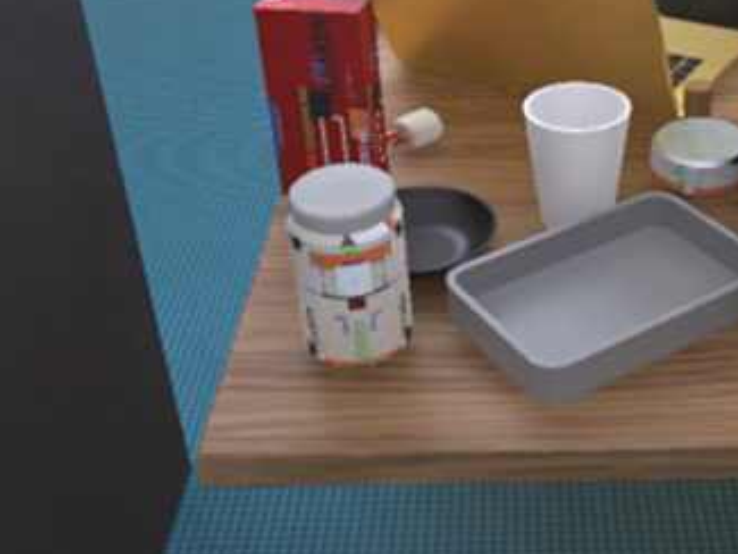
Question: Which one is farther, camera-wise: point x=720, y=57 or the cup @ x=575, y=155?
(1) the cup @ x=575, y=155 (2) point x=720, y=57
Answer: 2

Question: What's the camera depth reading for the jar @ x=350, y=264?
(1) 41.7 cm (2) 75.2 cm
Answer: 2

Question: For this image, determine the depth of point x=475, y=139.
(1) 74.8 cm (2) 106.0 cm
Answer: 2

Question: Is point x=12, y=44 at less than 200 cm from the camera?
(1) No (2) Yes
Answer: 2

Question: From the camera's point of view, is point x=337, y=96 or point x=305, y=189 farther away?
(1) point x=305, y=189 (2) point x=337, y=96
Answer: 2

